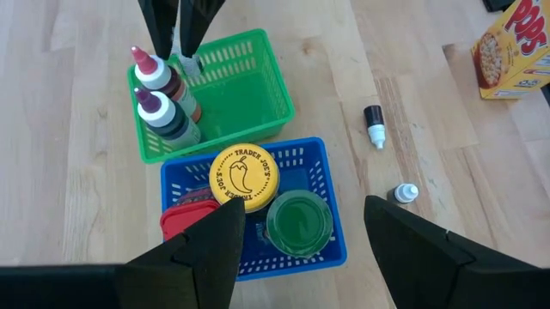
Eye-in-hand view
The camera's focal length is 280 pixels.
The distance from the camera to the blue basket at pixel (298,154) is 274 millimeters.
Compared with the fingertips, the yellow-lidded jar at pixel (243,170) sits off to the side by 34 millimeters left.
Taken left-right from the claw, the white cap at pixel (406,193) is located 107 millimeters right.
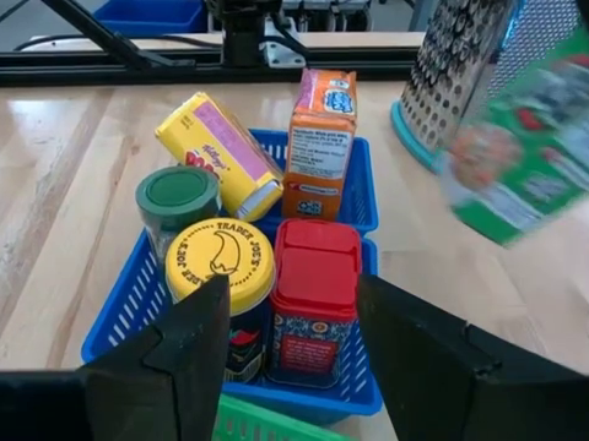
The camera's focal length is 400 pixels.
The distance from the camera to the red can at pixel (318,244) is 216 millimeters.
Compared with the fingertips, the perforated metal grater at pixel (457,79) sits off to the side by 173 millimeters right.
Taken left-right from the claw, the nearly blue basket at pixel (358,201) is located 68 millimeters right.
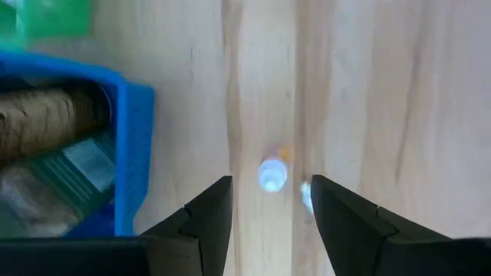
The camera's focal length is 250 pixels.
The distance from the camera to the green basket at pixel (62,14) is 155 millimeters.
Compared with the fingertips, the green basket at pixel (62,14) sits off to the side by 127 millimeters left.
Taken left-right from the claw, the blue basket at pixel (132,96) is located 76 millimeters left.
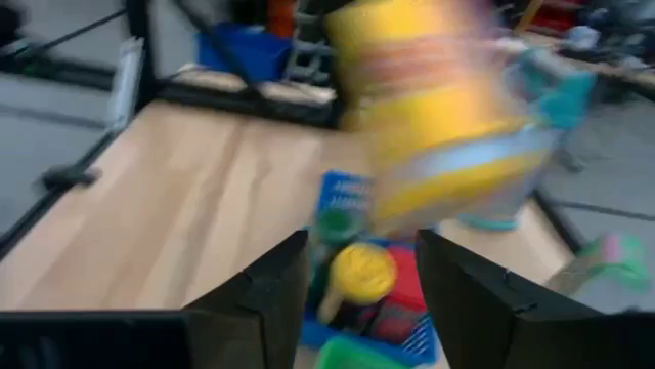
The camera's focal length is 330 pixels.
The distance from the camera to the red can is 288 millimeters.
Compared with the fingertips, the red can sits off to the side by 54 millimeters right.
